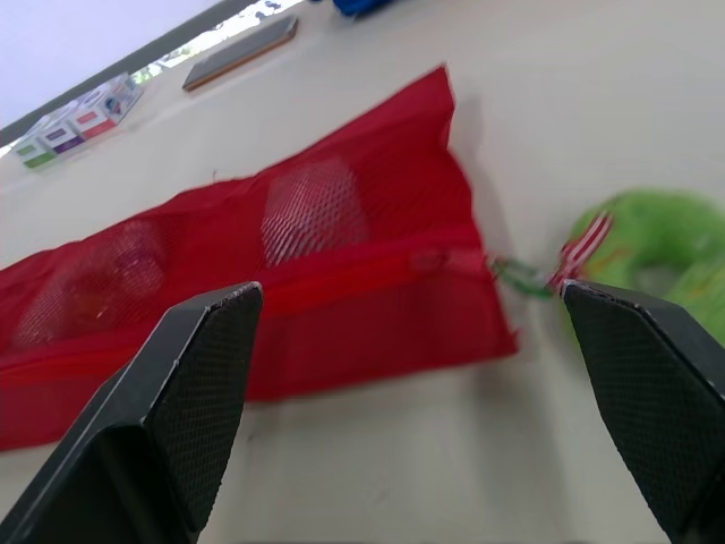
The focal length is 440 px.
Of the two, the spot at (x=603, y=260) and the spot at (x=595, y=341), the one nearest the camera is the spot at (x=595, y=341).
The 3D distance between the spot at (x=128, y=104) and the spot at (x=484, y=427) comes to 66.6cm.
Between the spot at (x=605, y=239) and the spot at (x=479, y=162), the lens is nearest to the spot at (x=605, y=239).
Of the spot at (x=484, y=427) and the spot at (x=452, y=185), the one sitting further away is the spot at (x=452, y=185).
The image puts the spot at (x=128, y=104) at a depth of 61.1cm.
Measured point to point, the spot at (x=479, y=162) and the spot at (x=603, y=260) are 8.6cm apart.
